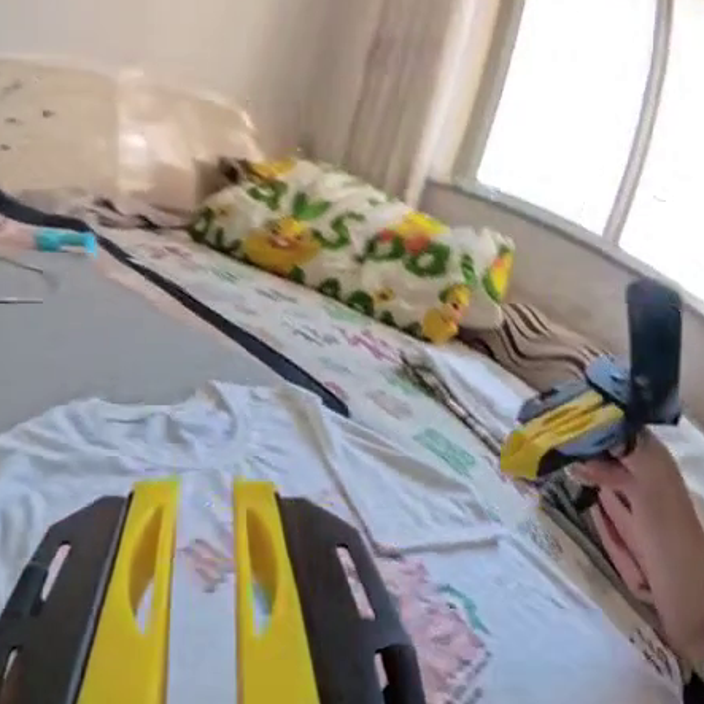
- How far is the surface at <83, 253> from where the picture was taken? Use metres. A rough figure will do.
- Roughly 1.15 metres
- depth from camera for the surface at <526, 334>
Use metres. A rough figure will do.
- Roughly 1.76 metres
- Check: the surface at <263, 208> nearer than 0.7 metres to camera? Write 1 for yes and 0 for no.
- 0
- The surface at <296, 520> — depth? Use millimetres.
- Roughly 98 millimetres
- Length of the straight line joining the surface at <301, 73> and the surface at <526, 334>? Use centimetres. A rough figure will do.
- Roughly 206 centimetres
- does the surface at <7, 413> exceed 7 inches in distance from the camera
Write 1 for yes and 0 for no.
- 1
